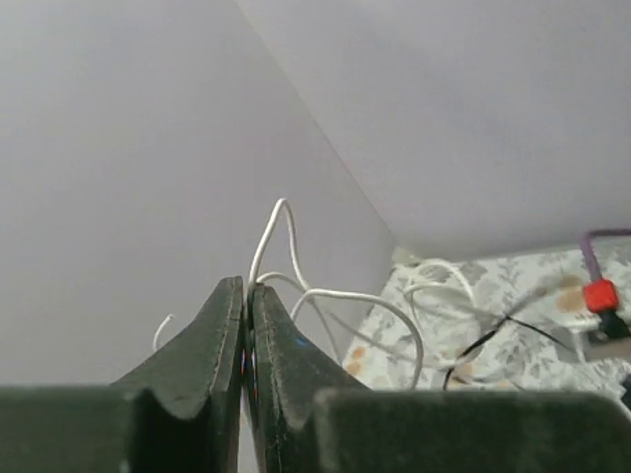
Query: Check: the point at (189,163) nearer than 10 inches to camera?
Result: Nope.
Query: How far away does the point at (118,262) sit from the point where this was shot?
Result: I'd estimate 27.7 inches.
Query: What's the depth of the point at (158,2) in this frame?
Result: Looks like 31.7 inches.
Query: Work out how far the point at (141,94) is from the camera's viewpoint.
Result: About 30.1 inches.
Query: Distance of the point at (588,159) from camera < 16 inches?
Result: Nope.
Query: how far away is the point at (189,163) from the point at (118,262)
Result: They're about 7.6 inches apart.
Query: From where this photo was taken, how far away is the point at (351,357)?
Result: 37.7 inches, roughly.
